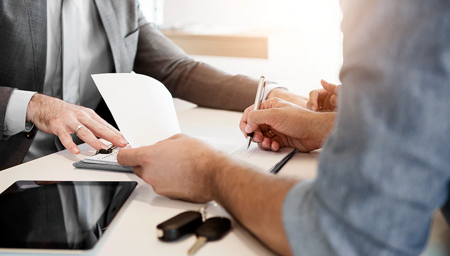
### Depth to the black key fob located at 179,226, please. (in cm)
74.3 centimeters from the camera.

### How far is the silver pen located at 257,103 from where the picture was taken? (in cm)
Depth: 108.3 centimeters.

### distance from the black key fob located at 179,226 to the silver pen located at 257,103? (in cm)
Somewhere around 39.7 centimeters.

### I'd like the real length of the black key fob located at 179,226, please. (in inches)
2.4 inches, roughly.

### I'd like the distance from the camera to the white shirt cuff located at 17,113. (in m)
Around 1.096 meters.

